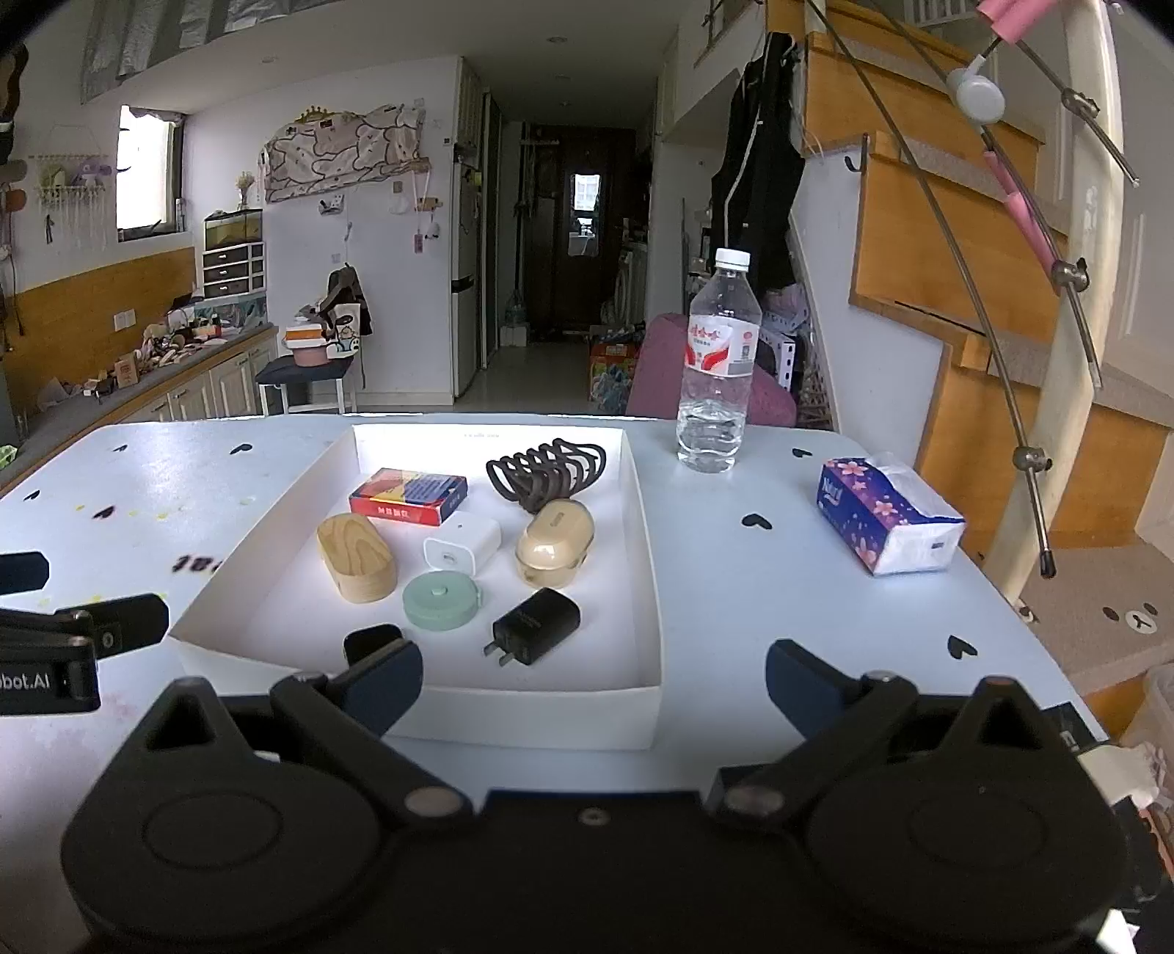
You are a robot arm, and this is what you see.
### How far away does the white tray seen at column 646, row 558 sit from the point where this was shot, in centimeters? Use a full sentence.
The distance between the lens and the white tray seen at column 646, row 558 is 33.6 centimeters.

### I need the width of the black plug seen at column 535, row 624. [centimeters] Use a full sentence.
To grasp the black plug seen at column 535, row 624, the gripper must open about 3.3 centimeters.

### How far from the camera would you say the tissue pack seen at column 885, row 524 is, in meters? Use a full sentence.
The range from the camera to the tissue pack seen at column 885, row 524 is 0.379 meters.

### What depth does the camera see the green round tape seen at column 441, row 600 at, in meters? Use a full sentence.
The estimated depth of the green round tape seen at column 441, row 600 from the camera is 0.334 meters.

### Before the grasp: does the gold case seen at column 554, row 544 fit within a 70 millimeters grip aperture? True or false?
True

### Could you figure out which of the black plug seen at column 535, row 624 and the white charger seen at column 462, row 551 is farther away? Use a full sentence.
Looking at the black plug seen at column 535, row 624 and the white charger seen at column 462, row 551, the one further back is the white charger.

